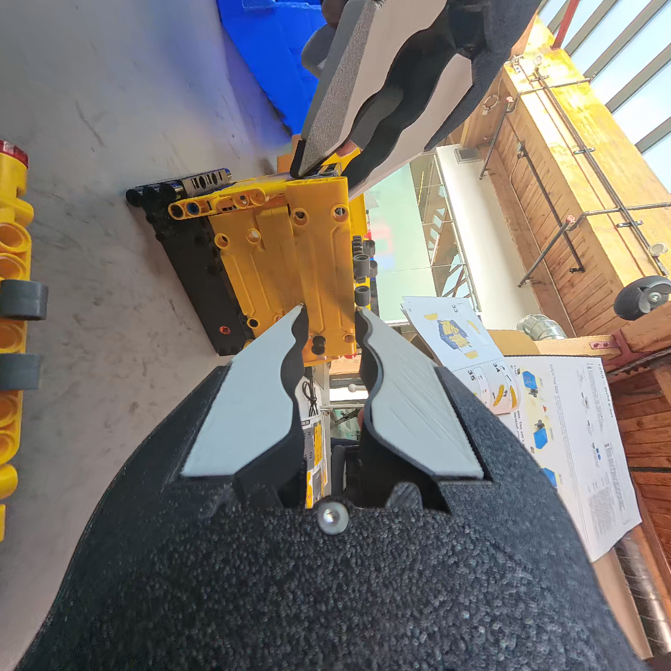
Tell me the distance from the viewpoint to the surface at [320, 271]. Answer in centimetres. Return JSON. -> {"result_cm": 13.1}
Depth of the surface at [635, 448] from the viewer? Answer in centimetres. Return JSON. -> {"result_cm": 302.4}
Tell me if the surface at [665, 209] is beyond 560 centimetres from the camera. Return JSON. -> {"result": false}
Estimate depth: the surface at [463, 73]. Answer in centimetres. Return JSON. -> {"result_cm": 14.2}
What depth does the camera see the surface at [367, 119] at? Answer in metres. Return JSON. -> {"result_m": 0.159}
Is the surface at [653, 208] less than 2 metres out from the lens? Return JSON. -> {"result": false}
